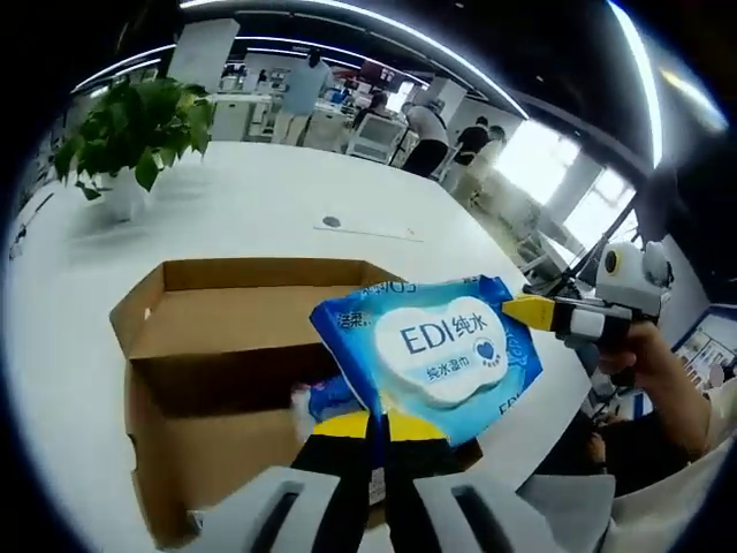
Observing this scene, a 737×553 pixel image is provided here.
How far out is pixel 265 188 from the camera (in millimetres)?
499

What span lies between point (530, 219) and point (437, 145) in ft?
8.84

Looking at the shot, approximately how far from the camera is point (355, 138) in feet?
6.61

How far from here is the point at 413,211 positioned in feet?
2.36

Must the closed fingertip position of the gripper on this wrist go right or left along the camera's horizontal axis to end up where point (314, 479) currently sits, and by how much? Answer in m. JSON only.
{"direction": "left", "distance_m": 0.017}

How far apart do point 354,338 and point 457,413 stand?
73mm

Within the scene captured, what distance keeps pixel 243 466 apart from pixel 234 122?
312.0cm

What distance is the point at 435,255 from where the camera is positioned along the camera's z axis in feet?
1.91

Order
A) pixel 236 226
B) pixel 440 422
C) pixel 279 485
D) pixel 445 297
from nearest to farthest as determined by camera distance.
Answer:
1. pixel 279 485
2. pixel 440 422
3. pixel 445 297
4. pixel 236 226

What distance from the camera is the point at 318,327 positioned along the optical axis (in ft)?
0.42

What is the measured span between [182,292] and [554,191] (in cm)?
485.4

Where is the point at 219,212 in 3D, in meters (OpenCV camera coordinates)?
(-0.322, -0.176, 0.385)

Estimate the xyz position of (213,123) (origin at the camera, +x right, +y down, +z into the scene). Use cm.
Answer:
(-187.0, -198.6, 167.7)

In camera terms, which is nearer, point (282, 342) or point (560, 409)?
point (282, 342)

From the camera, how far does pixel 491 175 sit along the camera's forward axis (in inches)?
148.32

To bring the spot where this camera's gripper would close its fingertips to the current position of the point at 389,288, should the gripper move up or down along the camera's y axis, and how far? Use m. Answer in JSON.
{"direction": "up", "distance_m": 0.058}

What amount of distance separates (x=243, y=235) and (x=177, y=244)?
12.7 centimetres

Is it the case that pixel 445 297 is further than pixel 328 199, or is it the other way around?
pixel 328 199

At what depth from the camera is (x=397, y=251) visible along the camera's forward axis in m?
0.52

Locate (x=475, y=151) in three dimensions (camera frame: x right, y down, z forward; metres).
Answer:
(1.282, -2.017, 2.650)

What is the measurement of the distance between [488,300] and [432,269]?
34.2cm

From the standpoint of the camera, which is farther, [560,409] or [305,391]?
[560,409]

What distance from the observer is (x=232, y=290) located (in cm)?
26.7

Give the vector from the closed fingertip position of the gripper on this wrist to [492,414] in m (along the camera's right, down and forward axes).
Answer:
(0.076, 0.023, 0.010)

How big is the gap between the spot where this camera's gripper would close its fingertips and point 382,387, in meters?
0.01

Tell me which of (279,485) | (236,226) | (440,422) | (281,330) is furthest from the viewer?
(236,226)

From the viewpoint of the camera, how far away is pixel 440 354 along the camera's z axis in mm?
136
